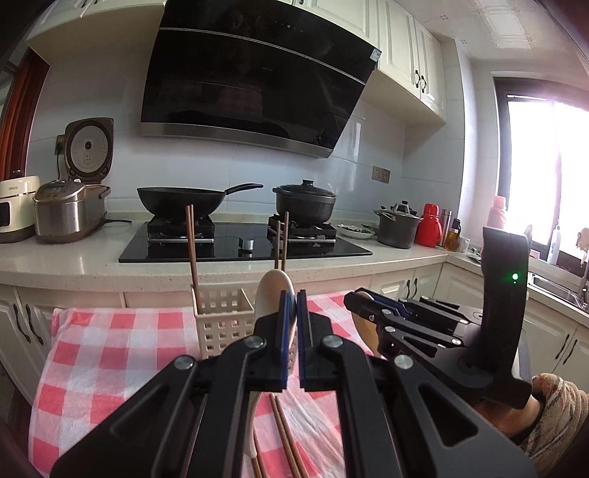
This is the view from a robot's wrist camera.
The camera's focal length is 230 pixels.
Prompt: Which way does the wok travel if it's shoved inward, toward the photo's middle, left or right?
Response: right

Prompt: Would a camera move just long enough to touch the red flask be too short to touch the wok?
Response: no

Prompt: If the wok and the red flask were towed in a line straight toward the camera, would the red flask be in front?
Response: no

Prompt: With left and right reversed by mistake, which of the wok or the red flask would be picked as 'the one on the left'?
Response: the red flask

